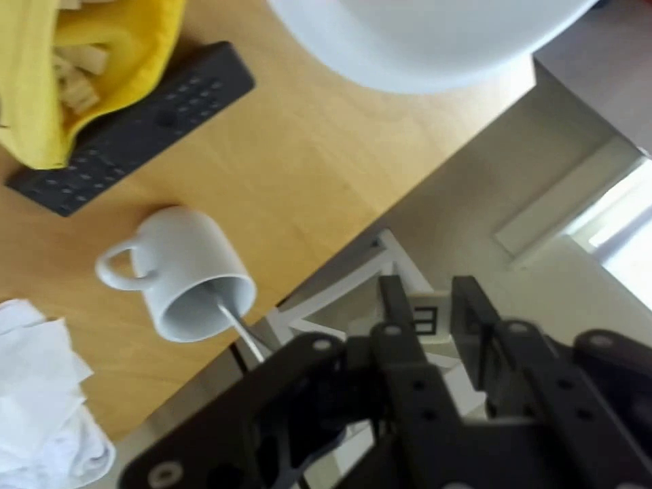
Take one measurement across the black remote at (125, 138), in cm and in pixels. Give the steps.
Actual size ≈ 17.5 cm
Edge pixels: (34, 200), (241, 61)
Size in the image = sqrt((241 - 34)^2 + (200 - 61)^2) = 249 px
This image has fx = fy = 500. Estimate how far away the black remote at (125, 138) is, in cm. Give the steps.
Distance = focal length * actual size / size in the image = 500 * 17.5 / 249 = 35.1 cm
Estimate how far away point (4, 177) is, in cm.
33.9
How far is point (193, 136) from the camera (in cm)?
39.8
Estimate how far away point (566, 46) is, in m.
1.547
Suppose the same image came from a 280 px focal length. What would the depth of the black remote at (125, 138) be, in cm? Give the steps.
Distance = focal length * actual size / size in the image = 280 * 17.5 / 249 = 19.7 cm
